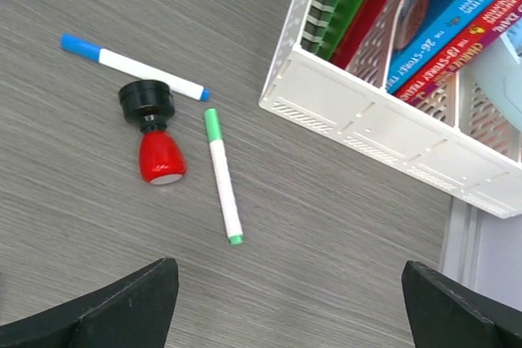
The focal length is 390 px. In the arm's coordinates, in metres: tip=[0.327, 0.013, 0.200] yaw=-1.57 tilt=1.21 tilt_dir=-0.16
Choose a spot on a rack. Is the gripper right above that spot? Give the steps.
Rack: at (451, 143)
Where the gripper would land: (203, 304)
Error right in the picture ≈ 0.202 m
Error up in the picture ≈ 0.148 m
Picture right, in the arm's axes = (cos(yaw), sin(yaw)) = (cos(-1.57), sin(-1.57)) = (0.001, -1.000)
Picture up, in the arm's axes = (-sin(yaw), cos(yaw)) = (1.000, 0.001)
Move = error right × picture right + error up × picture up = 0.202 × (0.001, -1.000) + 0.148 × (1.000, 0.001) = (0.148, -0.202) m
Goal = tip + move = (0.327, 0.013) + (0.148, -0.202) = (0.475, -0.189) m
Length of the move = √(0.148² + (-0.202)²) = 0.250 m
Lined up (within 0.02 m)? 0.250 ≥ 0.02, so no
